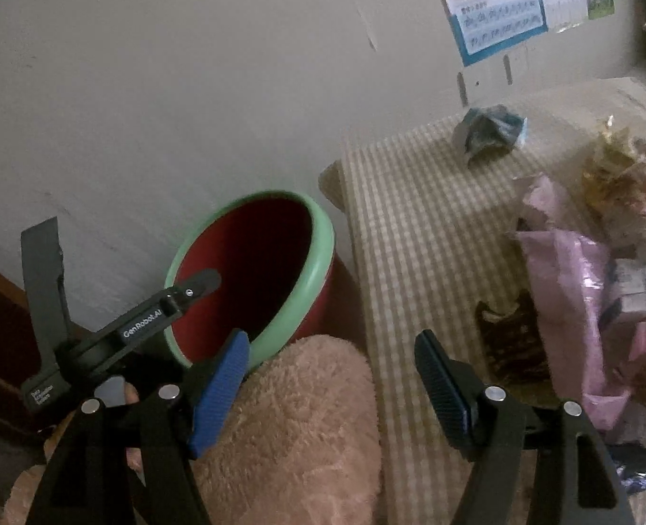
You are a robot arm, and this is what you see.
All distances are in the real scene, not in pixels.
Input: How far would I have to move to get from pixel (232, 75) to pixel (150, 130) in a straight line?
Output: approx 0.149 m
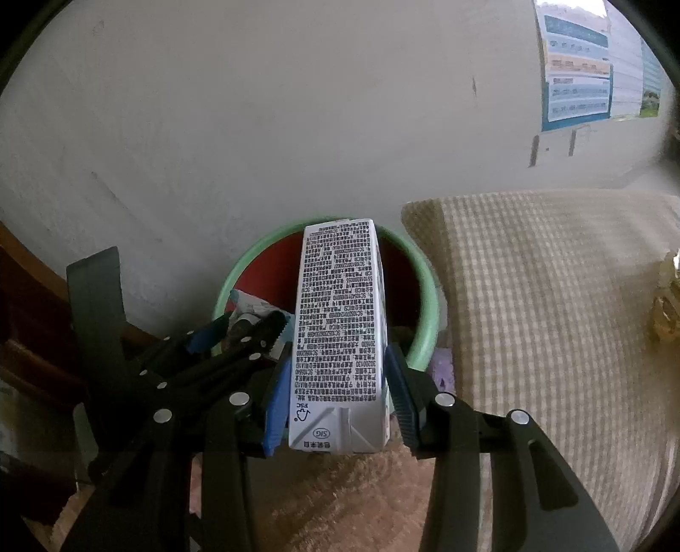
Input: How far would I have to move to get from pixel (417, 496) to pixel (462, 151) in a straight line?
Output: approx 0.495 m
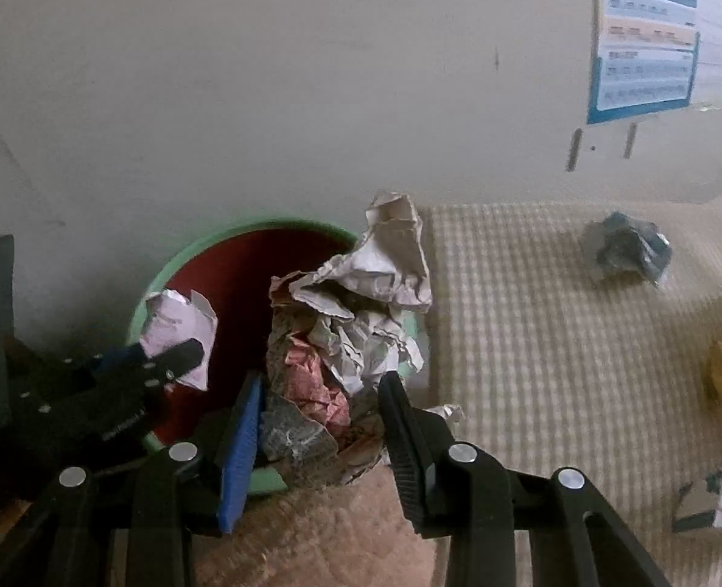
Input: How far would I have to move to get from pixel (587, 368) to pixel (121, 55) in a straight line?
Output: approx 0.489 m
